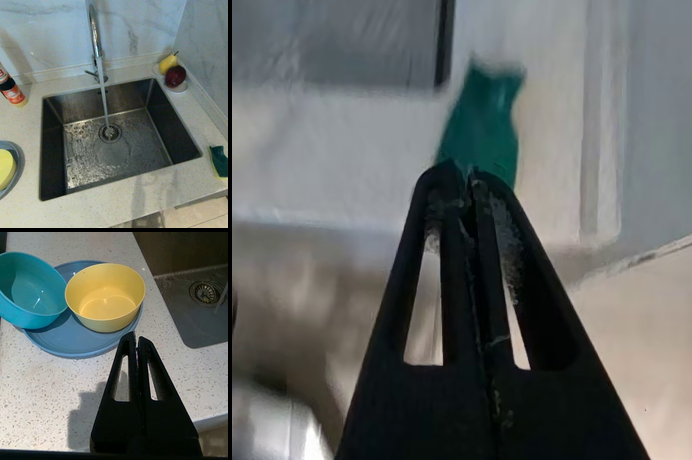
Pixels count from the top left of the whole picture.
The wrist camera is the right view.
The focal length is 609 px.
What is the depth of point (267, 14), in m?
0.699
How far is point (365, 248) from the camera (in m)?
0.473
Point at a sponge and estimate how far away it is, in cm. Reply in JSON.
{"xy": [482, 122], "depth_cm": 47.6}
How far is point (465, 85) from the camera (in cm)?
49.1
